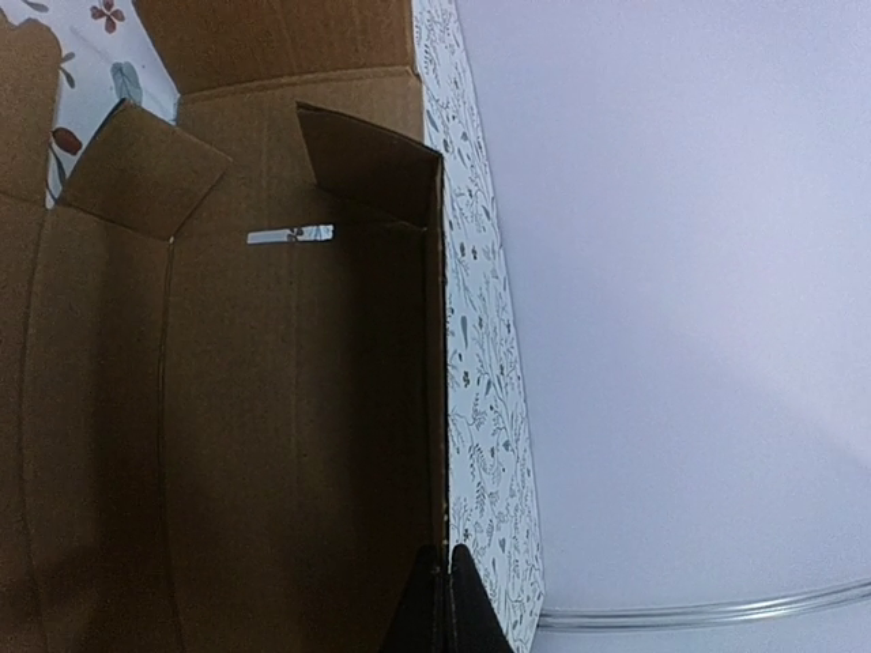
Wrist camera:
Viewed through the wrist-mounted camera, the cardboard located at x=225, y=414 is displaced vertically from the gripper's boresight by 0.5 cm up.
Ignoring sideways offset, the cardboard located at x=225, y=414 is ahead of the fingertips along the approach axis by 4.7 cm.
Compared with the jaws, the cardboard located at x=225, y=414 is off to the left.
